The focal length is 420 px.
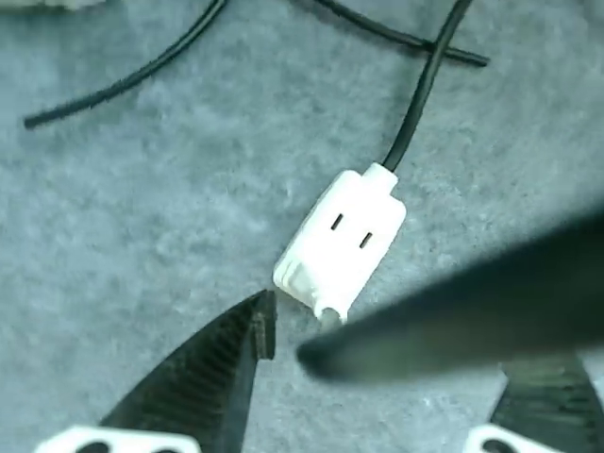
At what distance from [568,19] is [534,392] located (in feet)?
0.502

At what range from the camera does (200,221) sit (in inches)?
6.61

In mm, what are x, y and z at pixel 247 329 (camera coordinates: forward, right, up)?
(109, -17, -26)

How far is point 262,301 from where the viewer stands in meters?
0.118

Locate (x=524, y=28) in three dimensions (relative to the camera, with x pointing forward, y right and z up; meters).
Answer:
(0.169, 0.083, 0.078)

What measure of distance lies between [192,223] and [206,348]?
3.06 inches

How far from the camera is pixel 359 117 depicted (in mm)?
168

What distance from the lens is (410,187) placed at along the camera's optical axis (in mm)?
172

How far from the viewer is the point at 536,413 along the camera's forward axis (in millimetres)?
83

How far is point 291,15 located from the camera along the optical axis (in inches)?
6.34

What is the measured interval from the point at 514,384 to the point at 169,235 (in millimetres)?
129

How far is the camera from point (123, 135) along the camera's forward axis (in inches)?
6.38

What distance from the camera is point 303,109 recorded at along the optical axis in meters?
0.166

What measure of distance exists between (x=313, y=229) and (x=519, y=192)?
8.9 centimetres

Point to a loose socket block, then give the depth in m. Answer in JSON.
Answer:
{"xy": [341, 242], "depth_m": 0.155}
